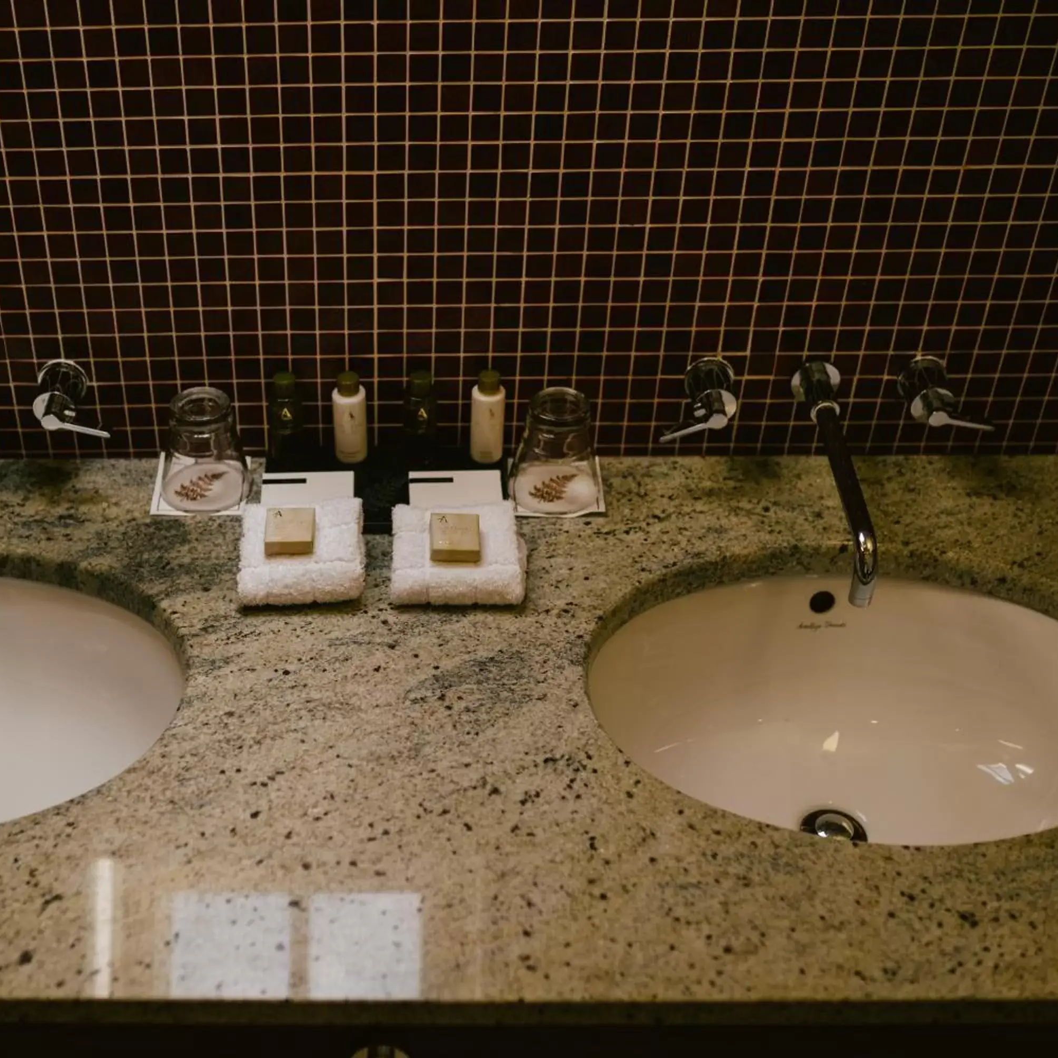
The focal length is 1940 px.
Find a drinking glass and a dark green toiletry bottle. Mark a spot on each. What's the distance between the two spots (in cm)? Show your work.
Drinking glass: at (556, 456), depth ≈ 168.5 cm
Dark green toiletry bottle: at (421, 421), depth ≈ 170.2 cm
Gap in the image plane ≈ 12.1 cm
Depth gap = 170.2 - 168.5 = 1.7 cm
Distance = √(gap in the image plane² + depth gap²) = √(12.1² + 1.7²) = 12.2 cm
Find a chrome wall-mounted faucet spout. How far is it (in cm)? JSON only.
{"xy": [838, 453], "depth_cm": 160.2}
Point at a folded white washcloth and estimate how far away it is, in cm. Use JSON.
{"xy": [459, 574], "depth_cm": 157.1}
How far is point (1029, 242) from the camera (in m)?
1.630
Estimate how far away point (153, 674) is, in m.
1.626
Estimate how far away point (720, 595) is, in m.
1.650
